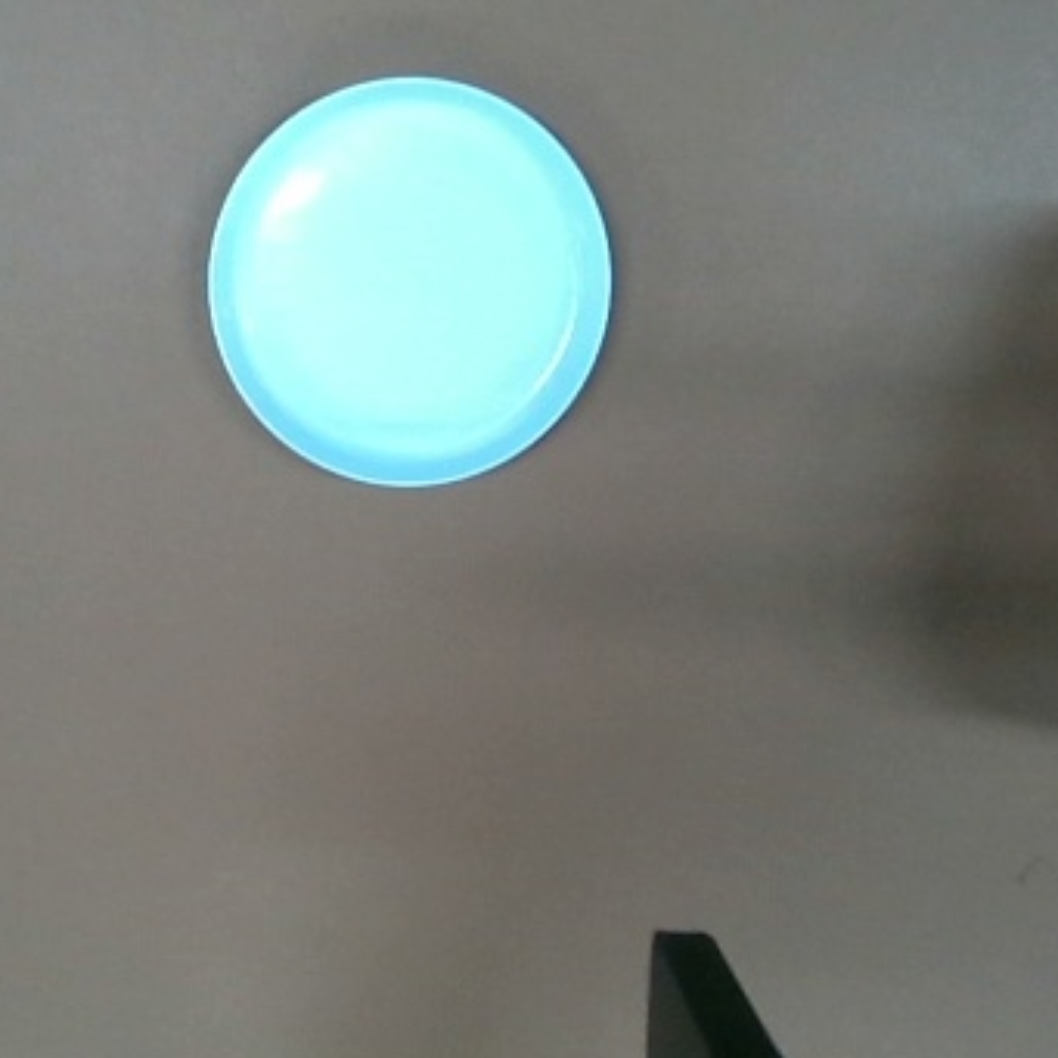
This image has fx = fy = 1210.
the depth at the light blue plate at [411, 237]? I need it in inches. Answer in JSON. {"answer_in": 22.1}
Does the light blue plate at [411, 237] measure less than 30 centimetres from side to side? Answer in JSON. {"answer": true}
